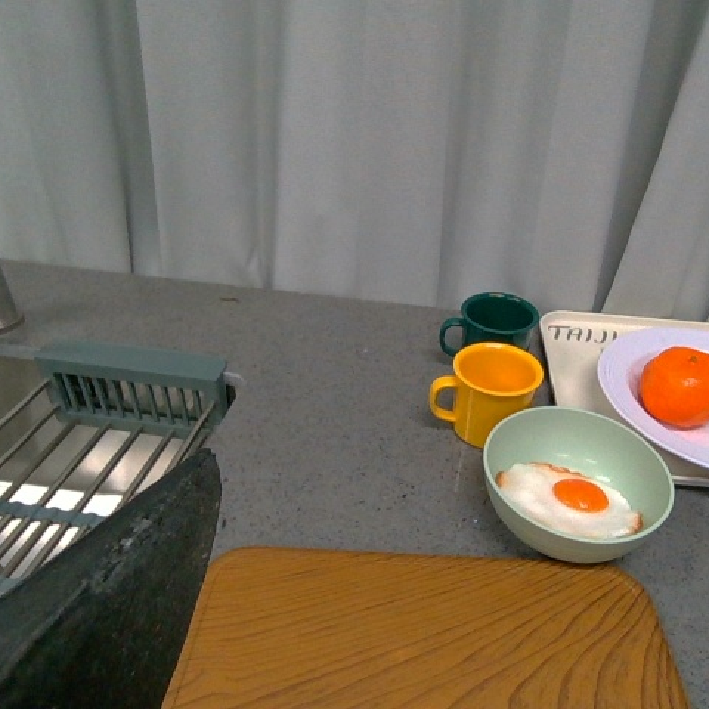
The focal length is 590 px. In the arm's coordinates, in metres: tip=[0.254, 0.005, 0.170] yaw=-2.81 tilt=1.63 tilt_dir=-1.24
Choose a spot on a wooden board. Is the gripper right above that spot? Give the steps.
Wooden board: pixel (294, 627)
Going straight down, the gripper lands: below the picture
Error right in the picture ≈ -0.071 m
Error up in the picture ≈ 0.161 m
Picture right, in the arm's axes = (cos(yaw), sin(yaw)) = (cos(-2.81), sin(-2.81)) = (-0.946, -0.326)
Picture up, in the arm's axes = (-sin(yaw), cos(yaw)) = (0.326, -0.946)
Move = error right × picture right + error up × picture up = -0.071 × (-0.946, -0.326) + 0.161 × (0.326, -0.946) = (0.120, -0.129) m
New position = tip + move = (0.254, 0.005) + (0.120, -0.129) = (0.374, -0.124) m
Length of the move = √(0.120² + (-0.129)²) = 0.176 m
Lined up (within 0.02 m)? 0.176 ≥ 0.02, so no
